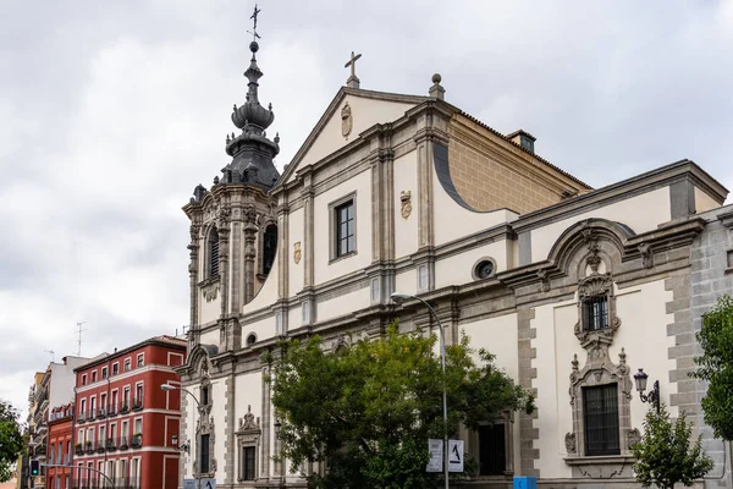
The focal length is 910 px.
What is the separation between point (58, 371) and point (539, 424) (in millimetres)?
63633

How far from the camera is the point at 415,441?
22562mm

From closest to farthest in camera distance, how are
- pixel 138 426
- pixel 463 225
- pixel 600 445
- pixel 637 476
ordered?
pixel 637 476 < pixel 600 445 < pixel 463 225 < pixel 138 426

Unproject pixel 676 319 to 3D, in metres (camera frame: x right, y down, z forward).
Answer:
(6.89, 1.67, 20.30)

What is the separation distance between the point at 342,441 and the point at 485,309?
5326 millimetres

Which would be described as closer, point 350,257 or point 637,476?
point 637,476

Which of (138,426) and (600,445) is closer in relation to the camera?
(600,445)

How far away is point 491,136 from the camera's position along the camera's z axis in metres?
30.6

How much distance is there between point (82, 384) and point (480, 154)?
42531 millimetres

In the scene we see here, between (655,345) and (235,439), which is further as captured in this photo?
(235,439)

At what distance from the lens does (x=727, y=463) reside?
1870 centimetres

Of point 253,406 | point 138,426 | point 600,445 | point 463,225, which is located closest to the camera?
point 600,445

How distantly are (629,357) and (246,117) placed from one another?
26.8 meters

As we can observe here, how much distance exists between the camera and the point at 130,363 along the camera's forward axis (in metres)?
55.2

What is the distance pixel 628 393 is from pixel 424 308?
7661 millimetres

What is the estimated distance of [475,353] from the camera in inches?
998

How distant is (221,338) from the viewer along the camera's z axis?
3859 cm

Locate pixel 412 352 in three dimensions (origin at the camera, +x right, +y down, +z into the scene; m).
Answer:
(1.16, 2.74, 23.14)

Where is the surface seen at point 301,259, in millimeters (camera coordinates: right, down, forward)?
(-2431, 568, 33938)

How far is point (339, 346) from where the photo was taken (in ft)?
99.3

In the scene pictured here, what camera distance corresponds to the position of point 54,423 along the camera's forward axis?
6894 centimetres

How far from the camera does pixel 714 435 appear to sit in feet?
57.5

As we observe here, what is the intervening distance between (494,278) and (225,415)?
16.7 metres
